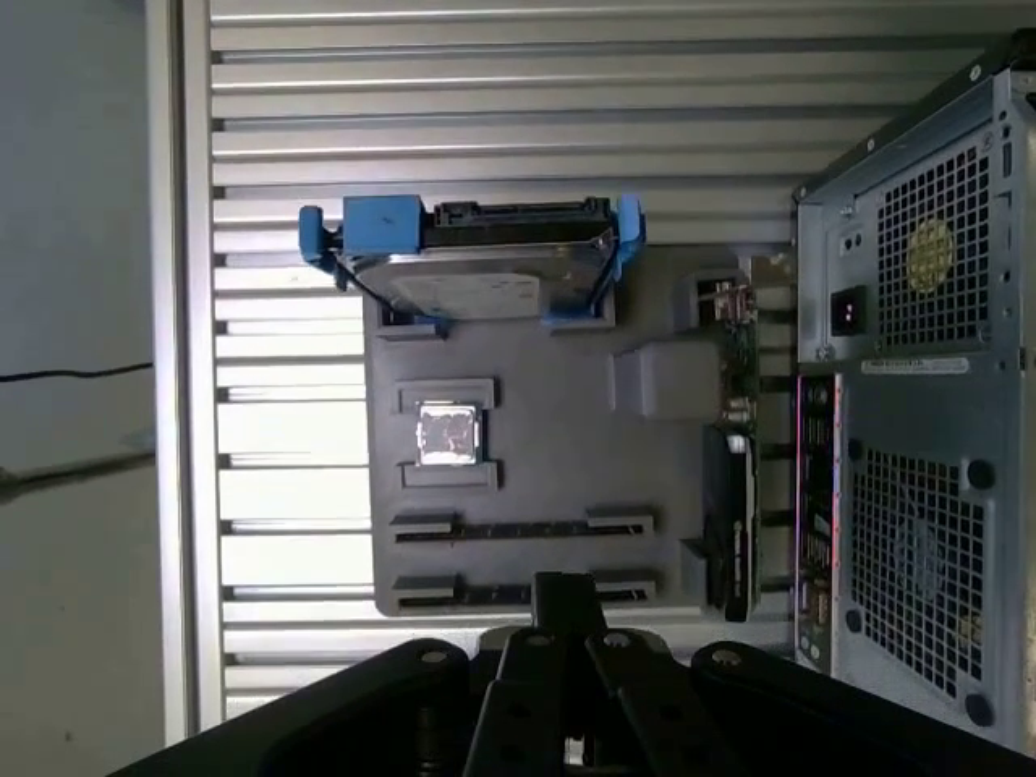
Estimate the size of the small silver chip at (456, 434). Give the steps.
Actual size ≈ 3.5 cm
Edge pixels: (416, 434), (479, 434)
Apparent size = 479 - 416 = 63 px
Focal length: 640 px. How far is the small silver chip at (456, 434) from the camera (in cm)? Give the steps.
Distance = focal length × actual size / apparent size = 640 × 3.5 / 63 = 35.6 cm
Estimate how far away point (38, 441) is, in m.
1.189
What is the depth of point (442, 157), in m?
0.373
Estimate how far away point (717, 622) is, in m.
0.375
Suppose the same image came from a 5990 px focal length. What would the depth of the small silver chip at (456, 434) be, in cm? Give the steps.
Distance = focal length × actual size / apparent size = 5990 × 3.5 / 63 = 332.8 cm
